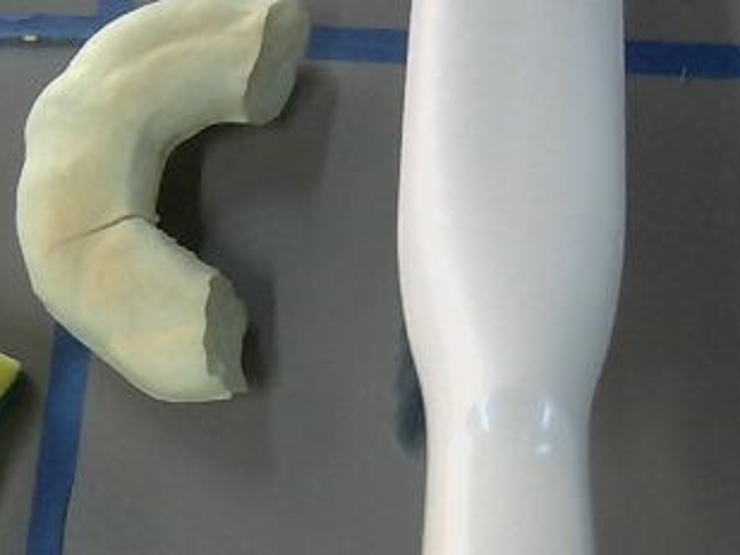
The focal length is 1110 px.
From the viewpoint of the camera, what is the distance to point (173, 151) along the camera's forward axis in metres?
0.304

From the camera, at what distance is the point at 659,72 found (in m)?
0.301

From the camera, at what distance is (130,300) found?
0.264 meters

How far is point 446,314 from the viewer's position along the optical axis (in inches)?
6.07

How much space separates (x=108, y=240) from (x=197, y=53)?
0.170 ft

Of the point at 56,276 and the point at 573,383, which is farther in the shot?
the point at 56,276

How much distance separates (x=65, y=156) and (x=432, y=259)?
14.4cm

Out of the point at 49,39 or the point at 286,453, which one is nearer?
the point at 286,453

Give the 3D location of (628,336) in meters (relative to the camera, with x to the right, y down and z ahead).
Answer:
(0.066, 0.015, 0.281)

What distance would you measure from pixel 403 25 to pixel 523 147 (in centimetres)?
15.8

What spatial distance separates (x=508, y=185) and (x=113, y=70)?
0.499 ft

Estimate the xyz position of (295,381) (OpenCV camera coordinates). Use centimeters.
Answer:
(-1.9, 2.7, 28.4)

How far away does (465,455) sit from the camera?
0.473 feet

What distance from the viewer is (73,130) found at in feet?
0.903

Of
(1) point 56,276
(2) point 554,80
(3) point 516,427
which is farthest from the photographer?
(1) point 56,276

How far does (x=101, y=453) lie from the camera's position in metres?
0.283

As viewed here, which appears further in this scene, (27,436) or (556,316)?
(27,436)

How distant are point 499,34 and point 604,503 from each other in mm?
143

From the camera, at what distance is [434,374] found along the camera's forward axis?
154 millimetres

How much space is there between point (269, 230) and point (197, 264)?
3.0cm

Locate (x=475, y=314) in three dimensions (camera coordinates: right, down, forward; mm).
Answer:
(14, 5, 152)

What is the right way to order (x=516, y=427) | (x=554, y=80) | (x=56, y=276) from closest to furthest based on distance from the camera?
(x=516, y=427)
(x=554, y=80)
(x=56, y=276)

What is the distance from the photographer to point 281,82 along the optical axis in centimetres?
30.0
